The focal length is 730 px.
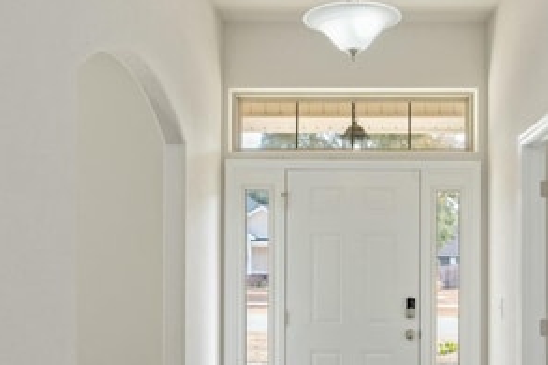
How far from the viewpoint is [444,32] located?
4.83 m

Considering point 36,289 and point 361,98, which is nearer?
point 36,289

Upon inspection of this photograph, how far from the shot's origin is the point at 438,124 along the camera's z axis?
4.90 m

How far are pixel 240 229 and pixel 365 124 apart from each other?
110cm

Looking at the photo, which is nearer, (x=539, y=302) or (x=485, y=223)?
(x=539, y=302)

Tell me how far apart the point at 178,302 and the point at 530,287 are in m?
1.81

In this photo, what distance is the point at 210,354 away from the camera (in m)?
4.42

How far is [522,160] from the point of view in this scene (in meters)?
3.68

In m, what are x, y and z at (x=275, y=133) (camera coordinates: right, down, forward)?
(0.02, -0.32, 4.98)

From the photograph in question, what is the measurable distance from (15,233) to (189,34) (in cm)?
223

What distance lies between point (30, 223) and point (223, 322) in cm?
279

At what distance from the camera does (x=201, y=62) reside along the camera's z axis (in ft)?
14.1

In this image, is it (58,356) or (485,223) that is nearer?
(58,356)

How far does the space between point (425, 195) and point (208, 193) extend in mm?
1414

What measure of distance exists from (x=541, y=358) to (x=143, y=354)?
2.58 m

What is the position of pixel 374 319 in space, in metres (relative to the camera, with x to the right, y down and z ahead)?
(0.67, 0.90, 4.71)

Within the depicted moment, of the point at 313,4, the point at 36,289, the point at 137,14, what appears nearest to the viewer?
the point at 36,289

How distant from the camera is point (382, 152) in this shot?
4.83 metres

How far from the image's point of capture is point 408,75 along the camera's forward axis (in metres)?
4.81

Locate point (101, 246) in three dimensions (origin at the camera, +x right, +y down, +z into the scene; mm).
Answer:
(-1116, 426, 4923)

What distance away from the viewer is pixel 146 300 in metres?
4.87

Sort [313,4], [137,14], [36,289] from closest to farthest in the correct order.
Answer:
1. [36,289]
2. [137,14]
3. [313,4]

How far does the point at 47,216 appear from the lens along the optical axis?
2189mm
